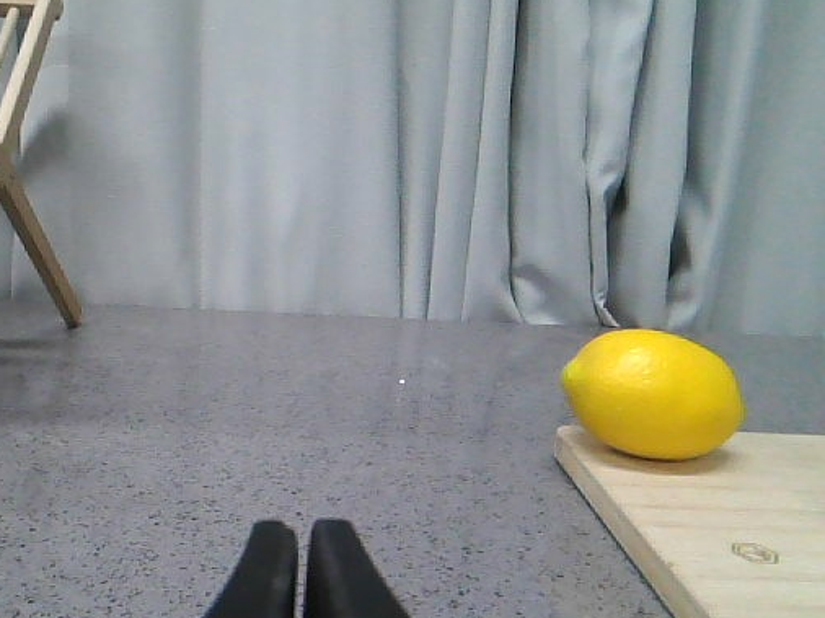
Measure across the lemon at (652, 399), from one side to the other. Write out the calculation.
Real size ≈ 6.0 cm
Edge pixels: (652, 330), (652, 457)
Size in the image = 457 − 330 = 127 px
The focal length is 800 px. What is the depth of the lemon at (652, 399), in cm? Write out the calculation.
Distance from the camera = focal length × real size ÷ size in the image = 800 × 6.0 ÷ 127 = 37.8 cm
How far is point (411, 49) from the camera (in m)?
0.707
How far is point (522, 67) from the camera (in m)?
0.700
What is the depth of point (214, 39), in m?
0.711
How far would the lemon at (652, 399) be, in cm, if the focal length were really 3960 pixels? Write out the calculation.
Distance from the camera = focal length × real size ÷ size in the image = 3960 × 6.0 ÷ 127 = 187.1 cm
